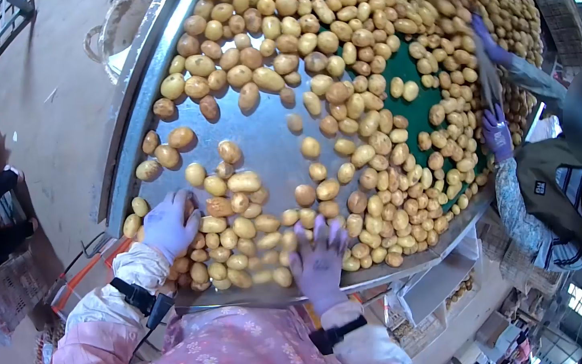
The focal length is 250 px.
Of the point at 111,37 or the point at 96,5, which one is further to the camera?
the point at 96,5

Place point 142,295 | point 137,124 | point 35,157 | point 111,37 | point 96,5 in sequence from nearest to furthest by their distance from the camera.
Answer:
point 142,295 → point 137,124 → point 111,37 → point 96,5 → point 35,157

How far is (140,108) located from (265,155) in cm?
26.0

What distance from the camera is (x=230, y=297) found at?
47.7 cm

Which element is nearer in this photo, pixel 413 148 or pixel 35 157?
pixel 413 148

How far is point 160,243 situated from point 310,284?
293 millimetres

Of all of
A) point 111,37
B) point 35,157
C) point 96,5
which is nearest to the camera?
point 111,37

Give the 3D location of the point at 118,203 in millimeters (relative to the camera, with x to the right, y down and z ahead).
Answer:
(-340, 45, 406)

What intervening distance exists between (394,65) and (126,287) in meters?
0.711

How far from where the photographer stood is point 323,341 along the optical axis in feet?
1.324

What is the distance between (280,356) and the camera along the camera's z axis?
0.262 m

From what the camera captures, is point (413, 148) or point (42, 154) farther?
point (42, 154)

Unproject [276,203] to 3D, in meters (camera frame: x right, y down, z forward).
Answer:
(-0.030, 0.045, 0.526)

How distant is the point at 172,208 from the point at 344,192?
0.357 meters

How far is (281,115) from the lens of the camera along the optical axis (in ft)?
1.538

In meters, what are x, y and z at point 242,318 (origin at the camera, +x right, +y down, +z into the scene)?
(-0.074, 0.227, 0.362)

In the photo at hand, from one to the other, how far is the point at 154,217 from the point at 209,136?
0.188 metres

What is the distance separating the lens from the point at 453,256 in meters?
0.864

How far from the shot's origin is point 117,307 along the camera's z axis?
0.853ft

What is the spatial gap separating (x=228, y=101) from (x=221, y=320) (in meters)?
0.397

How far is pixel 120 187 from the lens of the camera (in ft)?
1.307

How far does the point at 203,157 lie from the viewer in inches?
18.37

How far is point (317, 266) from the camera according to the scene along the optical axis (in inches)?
18.49
